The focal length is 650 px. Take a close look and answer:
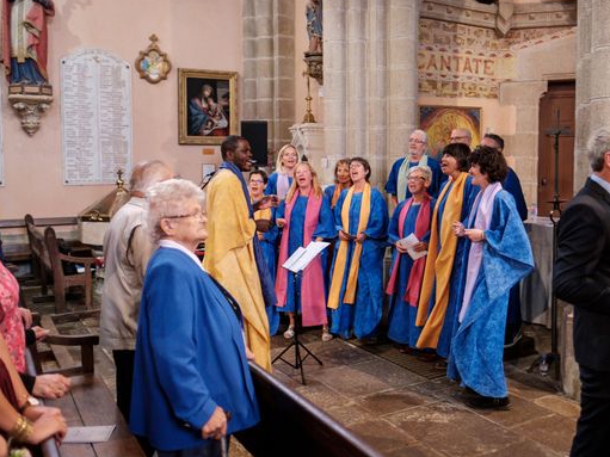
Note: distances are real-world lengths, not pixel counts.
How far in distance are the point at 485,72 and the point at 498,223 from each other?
4210 mm

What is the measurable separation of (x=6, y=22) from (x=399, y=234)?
22.5 ft

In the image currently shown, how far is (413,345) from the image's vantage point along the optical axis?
539 centimetres

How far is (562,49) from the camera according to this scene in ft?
25.2

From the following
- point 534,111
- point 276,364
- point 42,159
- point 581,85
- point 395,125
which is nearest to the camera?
point 581,85

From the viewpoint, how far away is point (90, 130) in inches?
394

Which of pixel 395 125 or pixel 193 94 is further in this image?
pixel 193 94

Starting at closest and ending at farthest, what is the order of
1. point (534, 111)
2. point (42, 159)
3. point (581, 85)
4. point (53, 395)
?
point (53, 395)
point (581, 85)
point (534, 111)
point (42, 159)

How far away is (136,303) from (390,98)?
4175 mm

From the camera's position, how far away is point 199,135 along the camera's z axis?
35.5ft

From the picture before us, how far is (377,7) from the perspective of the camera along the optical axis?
21.3 feet

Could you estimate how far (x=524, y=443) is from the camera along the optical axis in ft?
12.1

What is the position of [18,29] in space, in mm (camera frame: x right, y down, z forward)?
(-4027, -2803, 9071)

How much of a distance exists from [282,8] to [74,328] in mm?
6521

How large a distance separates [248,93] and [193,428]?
929cm

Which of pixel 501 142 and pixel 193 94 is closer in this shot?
pixel 501 142

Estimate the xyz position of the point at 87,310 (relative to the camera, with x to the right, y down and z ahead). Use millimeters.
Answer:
(-2362, 894, 7091)

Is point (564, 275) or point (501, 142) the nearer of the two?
point (564, 275)

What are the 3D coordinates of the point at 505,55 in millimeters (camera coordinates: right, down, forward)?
(2495, -2153, 7962)

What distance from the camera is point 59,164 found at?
9851mm

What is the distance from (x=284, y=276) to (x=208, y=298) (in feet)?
13.0

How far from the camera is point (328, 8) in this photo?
6688mm

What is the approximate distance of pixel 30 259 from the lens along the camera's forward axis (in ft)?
30.6
